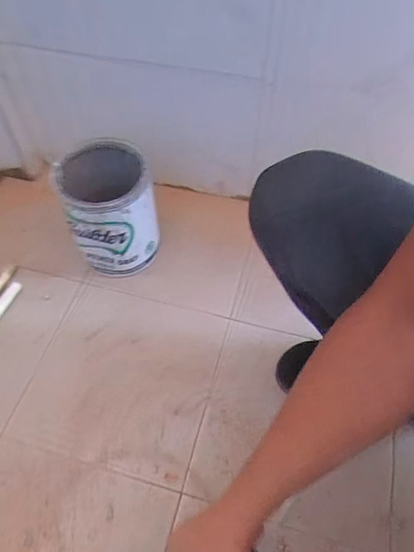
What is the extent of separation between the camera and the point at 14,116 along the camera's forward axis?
35.98 inches

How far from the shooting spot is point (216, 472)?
0.631m

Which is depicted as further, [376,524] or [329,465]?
[376,524]

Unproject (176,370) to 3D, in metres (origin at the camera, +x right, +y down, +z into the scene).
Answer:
(-0.052, 0.164, 0.718)

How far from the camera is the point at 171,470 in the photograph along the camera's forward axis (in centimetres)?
63.2

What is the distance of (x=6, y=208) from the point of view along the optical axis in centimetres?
92.3

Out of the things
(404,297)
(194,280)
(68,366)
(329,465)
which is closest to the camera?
(404,297)

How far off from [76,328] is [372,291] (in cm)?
57.8

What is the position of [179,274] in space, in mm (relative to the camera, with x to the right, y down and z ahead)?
(-57, -4, 866)

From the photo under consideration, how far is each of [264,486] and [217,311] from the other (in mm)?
433

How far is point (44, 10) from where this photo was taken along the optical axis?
2.471ft

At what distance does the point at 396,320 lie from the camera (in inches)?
12.82

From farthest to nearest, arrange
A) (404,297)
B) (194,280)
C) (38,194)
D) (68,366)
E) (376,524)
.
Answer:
(38,194)
(194,280)
(68,366)
(376,524)
(404,297)

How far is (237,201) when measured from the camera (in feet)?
3.144

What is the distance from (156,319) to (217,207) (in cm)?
32.7

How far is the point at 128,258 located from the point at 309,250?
44.1 cm

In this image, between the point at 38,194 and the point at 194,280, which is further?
the point at 38,194

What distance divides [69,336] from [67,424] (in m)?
0.160

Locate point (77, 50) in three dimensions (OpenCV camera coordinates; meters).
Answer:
(-0.250, -0.435, 0.798)

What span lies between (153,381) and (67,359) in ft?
0.542

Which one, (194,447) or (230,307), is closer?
(194,447)

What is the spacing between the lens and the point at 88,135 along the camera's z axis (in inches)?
41.58

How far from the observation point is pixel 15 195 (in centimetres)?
94.2
